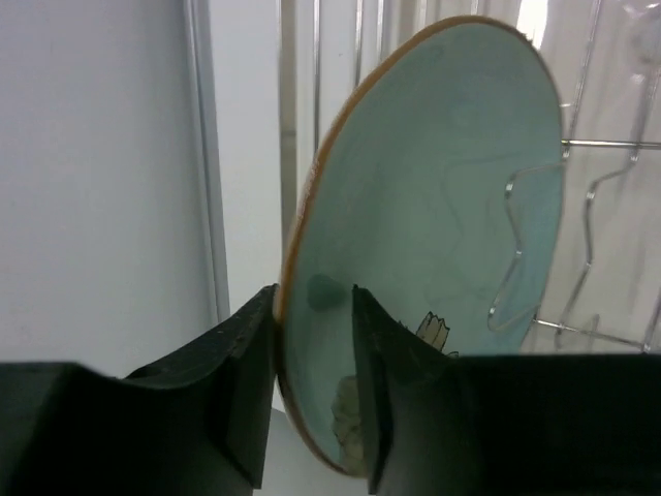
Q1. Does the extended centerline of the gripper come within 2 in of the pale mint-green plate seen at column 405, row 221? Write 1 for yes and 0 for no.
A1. 1

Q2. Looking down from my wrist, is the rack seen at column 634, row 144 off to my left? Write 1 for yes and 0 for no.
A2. 0

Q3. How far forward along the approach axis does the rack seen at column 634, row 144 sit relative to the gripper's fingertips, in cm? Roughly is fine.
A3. around 11 cm

